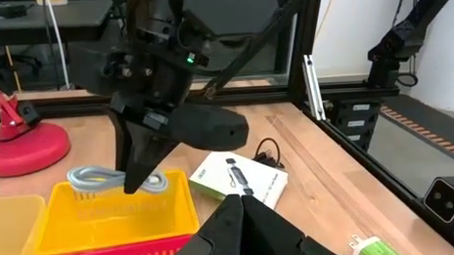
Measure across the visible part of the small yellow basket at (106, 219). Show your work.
Real size ~ 15.4 cm
Edges: (41, 221), (191, 198)
Apparent size = sqrt((191 - 41)**2 + (221 - 198)**2) = 152 px
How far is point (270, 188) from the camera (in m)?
0.427
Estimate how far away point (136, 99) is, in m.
0.259
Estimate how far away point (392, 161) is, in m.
2.082
